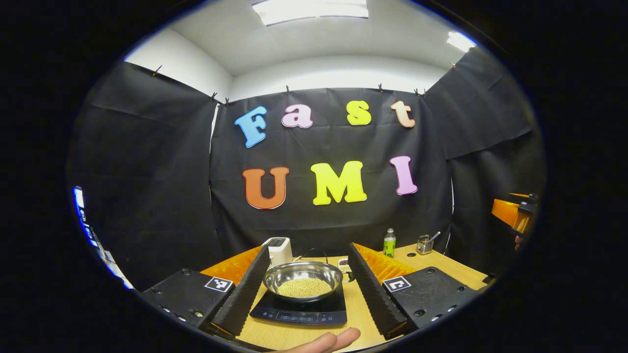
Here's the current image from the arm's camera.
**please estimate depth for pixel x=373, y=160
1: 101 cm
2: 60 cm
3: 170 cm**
1

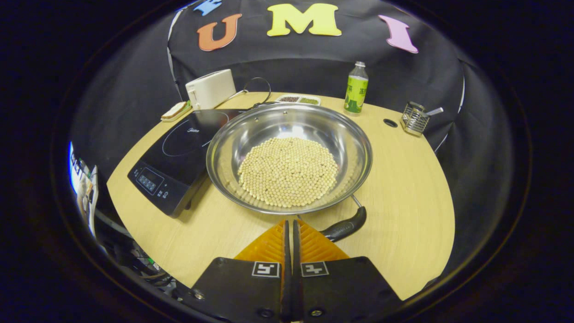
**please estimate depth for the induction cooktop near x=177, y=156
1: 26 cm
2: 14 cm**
1

